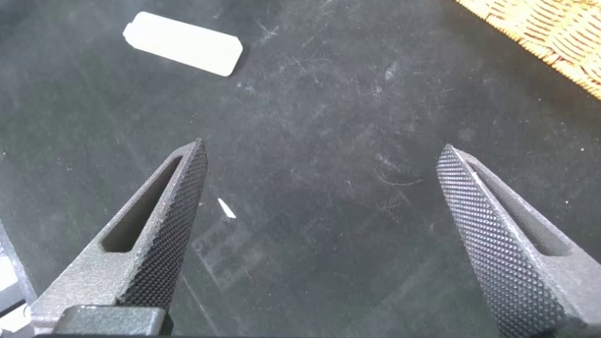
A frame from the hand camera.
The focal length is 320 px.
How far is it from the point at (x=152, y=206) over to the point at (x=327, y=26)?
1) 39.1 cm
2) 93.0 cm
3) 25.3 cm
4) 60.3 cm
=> 3) 25.3 cm
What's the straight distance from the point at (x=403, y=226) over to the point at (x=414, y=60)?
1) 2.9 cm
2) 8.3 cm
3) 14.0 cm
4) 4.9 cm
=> 3) 14.0 cm
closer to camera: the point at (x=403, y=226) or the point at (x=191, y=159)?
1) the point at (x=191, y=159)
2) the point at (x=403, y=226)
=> 1) the point at (x=191, y=159)
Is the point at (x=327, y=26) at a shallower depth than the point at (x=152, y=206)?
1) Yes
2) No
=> 2) No
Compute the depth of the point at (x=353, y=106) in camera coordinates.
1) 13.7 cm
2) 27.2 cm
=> 2) 27.2 cm
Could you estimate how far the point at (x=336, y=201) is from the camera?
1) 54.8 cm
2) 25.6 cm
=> 2) 25.6 cm
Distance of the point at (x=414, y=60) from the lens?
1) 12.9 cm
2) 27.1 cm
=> 2) 27.1 cm
